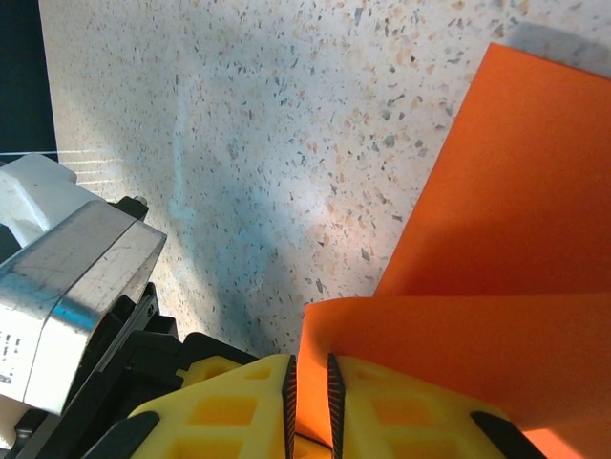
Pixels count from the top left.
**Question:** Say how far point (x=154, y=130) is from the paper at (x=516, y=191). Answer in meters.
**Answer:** Roughly 0.216 m.

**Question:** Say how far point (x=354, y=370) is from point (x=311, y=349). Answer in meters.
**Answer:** Roughly 0.018 m.

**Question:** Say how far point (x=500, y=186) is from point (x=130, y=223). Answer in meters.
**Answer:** Roughly 0.094 m.

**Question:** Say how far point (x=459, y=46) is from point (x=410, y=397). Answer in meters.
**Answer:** Roughly 0.075 m.

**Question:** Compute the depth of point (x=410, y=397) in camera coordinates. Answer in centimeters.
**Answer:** Roughly 6.8 cm.

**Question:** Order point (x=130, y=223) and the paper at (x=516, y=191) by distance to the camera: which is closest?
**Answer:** The paper at (x=516, y=191).

